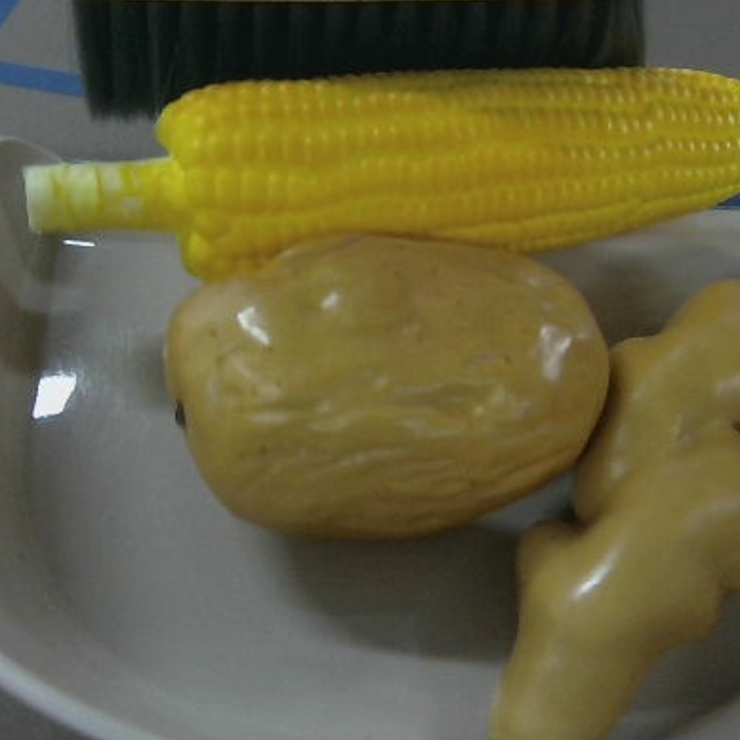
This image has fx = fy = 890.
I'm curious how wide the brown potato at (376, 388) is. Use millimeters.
58mm.
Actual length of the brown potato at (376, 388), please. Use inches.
3.4in.
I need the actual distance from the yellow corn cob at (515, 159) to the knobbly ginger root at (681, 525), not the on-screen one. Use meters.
0.082m.
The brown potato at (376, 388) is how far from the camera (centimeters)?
16.2cm.
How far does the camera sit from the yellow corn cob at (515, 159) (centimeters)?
18.6cm.
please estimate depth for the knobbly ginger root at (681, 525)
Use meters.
0.177m.
